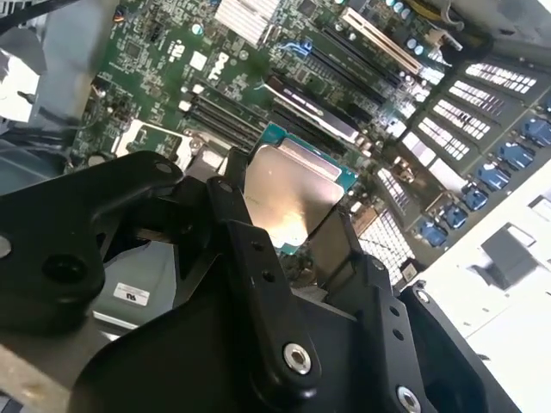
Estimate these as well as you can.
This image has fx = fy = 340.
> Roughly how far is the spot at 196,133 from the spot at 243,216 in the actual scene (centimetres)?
26.3
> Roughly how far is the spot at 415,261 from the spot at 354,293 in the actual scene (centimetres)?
19.4
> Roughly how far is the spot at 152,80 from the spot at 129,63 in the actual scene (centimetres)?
2.4
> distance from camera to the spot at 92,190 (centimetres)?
8.2
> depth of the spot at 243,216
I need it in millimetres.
102
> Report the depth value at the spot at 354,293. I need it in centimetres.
10.6
